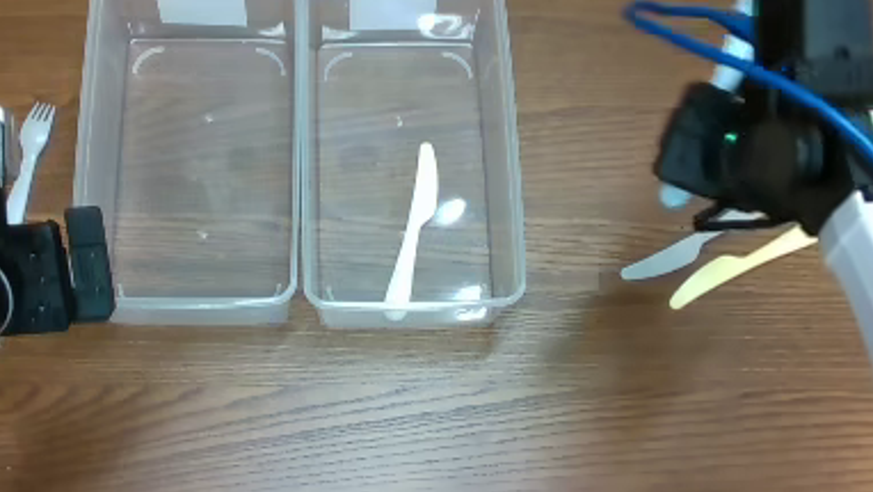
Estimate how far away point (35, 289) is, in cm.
59.3
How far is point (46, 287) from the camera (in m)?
0.593
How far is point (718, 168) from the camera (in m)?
0.643
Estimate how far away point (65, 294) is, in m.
0.595
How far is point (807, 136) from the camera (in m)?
0.501
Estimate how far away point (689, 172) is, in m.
0.668
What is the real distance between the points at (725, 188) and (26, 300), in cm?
42.8
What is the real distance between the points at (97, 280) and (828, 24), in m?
0.427
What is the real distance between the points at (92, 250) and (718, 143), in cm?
38.3
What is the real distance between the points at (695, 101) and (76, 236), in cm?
39.2
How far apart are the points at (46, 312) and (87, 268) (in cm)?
3.5
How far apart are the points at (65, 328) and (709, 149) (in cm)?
40.6
